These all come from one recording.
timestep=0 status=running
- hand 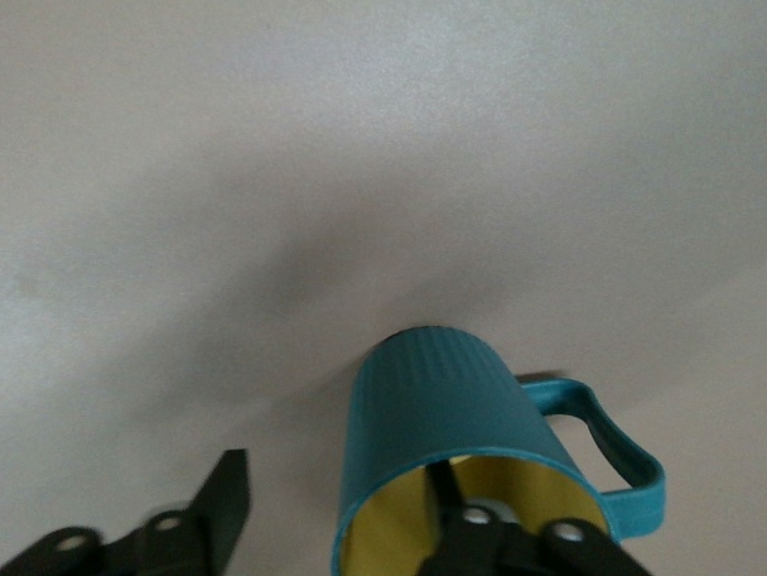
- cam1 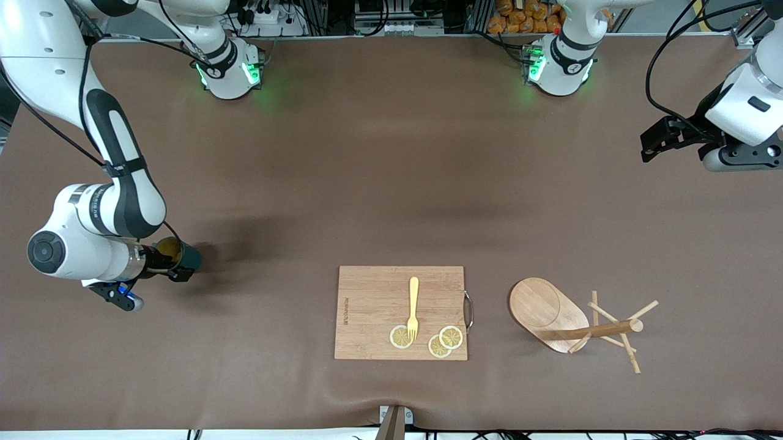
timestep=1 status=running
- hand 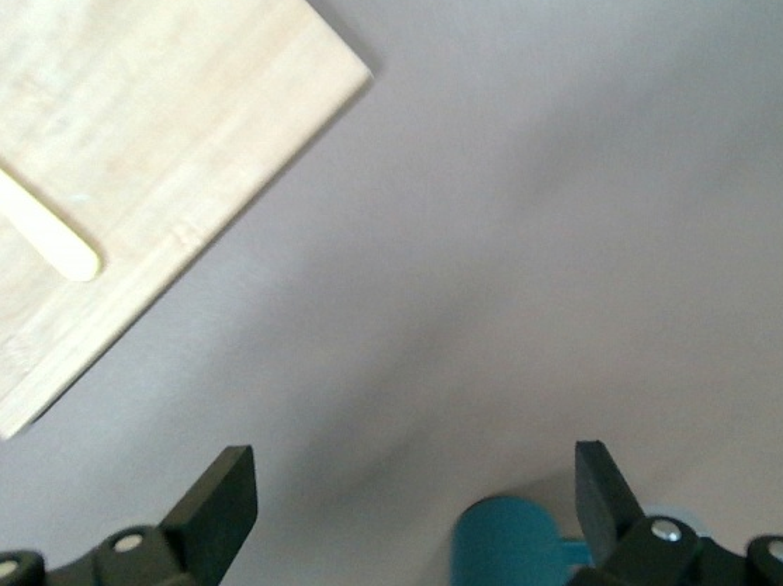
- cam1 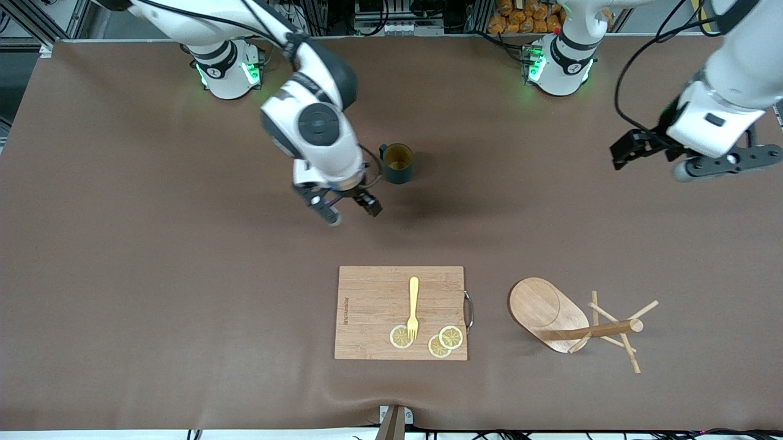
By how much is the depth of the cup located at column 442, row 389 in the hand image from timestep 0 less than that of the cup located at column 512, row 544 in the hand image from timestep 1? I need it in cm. 14.8 centimeters
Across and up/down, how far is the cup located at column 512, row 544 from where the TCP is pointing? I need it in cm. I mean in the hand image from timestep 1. Right: 4.6 centimeters; down: 12.6 centimeters
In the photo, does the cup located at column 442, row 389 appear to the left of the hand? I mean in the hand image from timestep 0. No
